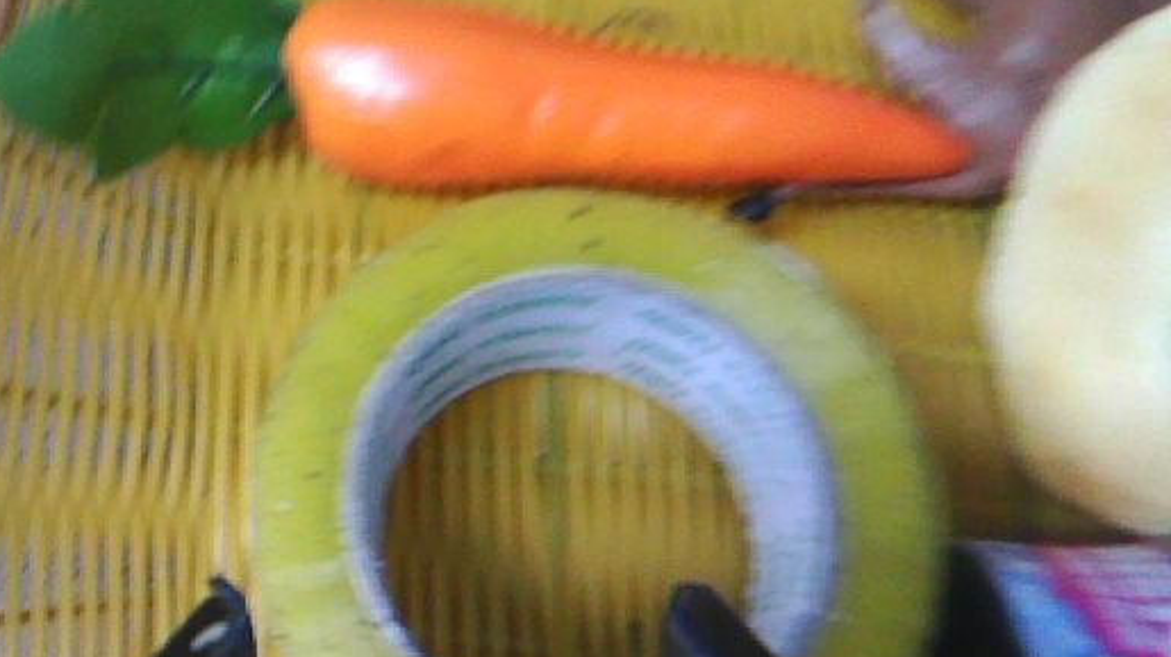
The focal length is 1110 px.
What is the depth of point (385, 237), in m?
0.257
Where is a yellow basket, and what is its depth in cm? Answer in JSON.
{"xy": [76, 346], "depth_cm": 21.9}
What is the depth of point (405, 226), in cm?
25.7
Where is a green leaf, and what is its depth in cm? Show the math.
Pixel: (46, 71)
Edges: (25, 121), (83, 16)
Apparent span = √((83 - 25)² + (121 - 16)²) = 120 px
Actual span ≈ 2.3 cm
Depth = focal length × actual span / apparent span = 1110 × 2.3 / 120 = 21.3 cm
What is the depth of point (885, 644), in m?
0.176
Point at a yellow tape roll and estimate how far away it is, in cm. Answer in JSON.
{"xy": [637, 289], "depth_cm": 19.9}
